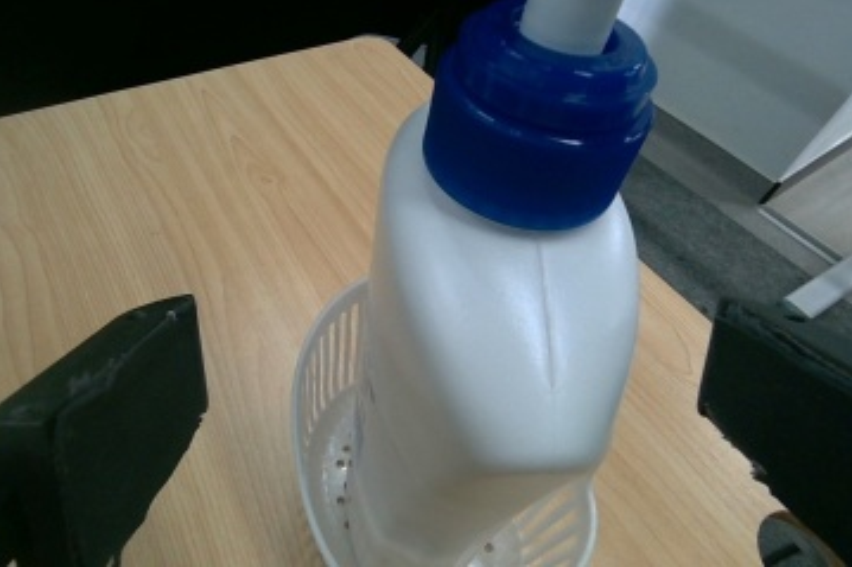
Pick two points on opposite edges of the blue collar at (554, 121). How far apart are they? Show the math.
Physical span ≈ 3.3 cm
Endpoints: (434, 92), (640, 142)
Apparent span = √((640 - 434)² + (142 - 92)²) = 212 px
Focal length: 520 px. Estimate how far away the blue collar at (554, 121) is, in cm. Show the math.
Distance = focal length × physical span / apparent span = 520 × 3.3 / 212 = 8.1 cm
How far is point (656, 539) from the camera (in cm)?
25.6
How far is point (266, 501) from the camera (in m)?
0.251
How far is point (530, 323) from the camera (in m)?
0.083
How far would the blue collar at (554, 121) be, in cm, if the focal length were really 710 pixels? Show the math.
Distance = focal length × physical span / apparent span = 710 × 3.3 / 212 = 11.1 cm
